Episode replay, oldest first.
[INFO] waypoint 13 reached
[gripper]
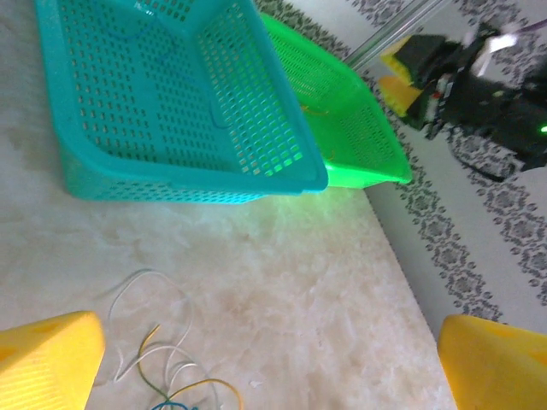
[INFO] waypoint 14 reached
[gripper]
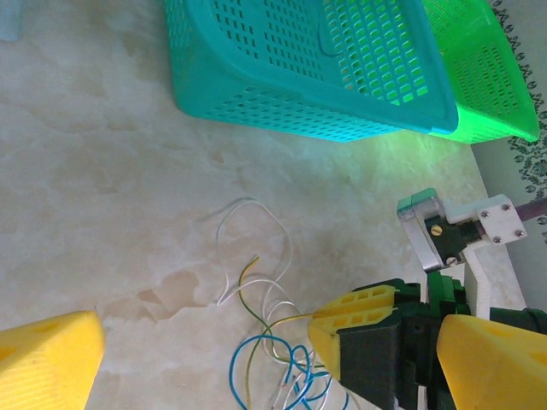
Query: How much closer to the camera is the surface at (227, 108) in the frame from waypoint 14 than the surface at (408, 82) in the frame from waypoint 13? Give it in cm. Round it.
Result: 14 centimetres
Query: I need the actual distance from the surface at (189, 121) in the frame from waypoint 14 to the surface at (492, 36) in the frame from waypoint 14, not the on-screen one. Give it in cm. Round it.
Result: ~60 centimetres
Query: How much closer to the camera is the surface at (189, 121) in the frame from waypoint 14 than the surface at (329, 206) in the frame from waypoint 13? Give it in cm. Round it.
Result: 31 centimetres
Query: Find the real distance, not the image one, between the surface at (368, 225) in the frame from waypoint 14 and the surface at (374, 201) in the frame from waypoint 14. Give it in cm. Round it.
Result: ~4 centimetres
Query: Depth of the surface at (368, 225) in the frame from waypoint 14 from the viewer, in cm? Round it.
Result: ~36 centimetres
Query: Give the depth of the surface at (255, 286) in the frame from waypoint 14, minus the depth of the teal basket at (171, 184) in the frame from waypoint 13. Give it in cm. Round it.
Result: 4 centimetres
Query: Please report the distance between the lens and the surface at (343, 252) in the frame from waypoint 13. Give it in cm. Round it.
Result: ~53 centimetres
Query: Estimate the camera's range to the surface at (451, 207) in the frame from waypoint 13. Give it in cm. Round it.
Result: ~66 centimetres
